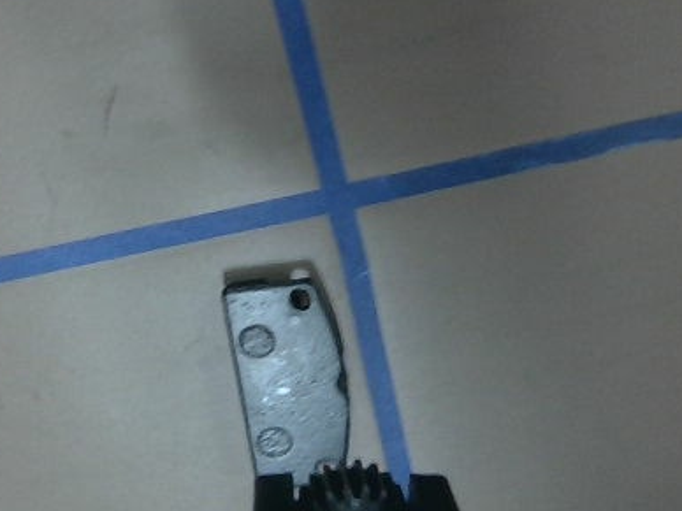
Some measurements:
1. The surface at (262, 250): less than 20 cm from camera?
no
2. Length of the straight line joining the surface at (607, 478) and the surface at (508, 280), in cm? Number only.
10.2
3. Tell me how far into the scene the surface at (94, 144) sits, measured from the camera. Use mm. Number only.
274
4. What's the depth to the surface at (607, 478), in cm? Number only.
34.6
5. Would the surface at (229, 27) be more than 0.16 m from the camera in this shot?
yes
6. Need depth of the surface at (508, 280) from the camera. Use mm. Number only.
309
